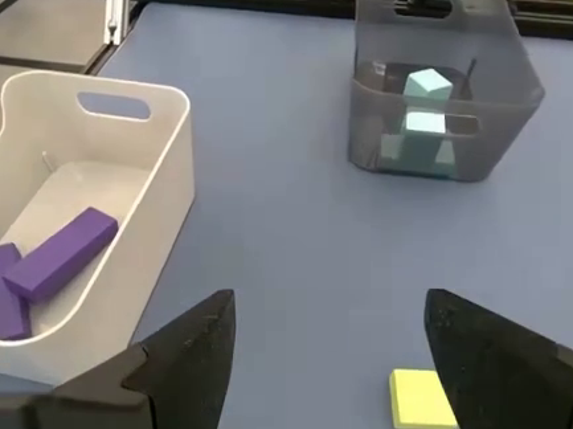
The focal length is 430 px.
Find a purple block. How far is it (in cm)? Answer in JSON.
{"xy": [61, 257], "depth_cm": 27.4}
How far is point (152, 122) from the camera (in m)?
0.32
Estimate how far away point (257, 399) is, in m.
0.25
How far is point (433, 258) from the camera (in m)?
0.31
